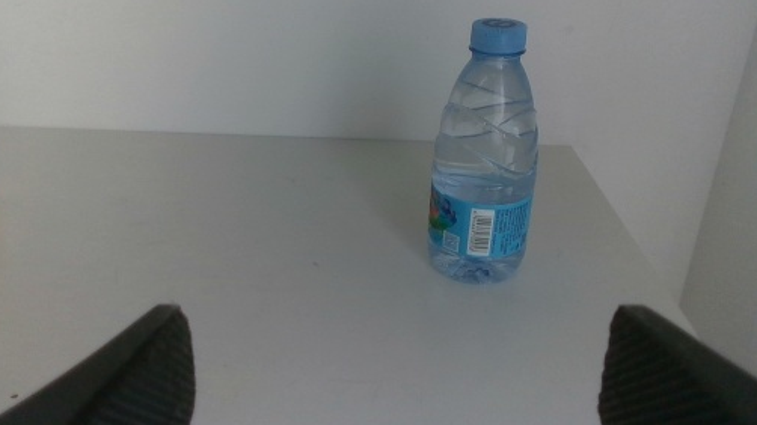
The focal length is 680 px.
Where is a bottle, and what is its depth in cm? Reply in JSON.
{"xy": [484, 146], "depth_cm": 40.7}
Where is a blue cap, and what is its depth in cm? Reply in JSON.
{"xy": [498, 33], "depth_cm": 38.4}
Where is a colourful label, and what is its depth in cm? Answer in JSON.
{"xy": [478, 231], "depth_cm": 42.6}
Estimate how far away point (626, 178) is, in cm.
68.7
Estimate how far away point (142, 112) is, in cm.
65.0
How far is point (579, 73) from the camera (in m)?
0.636
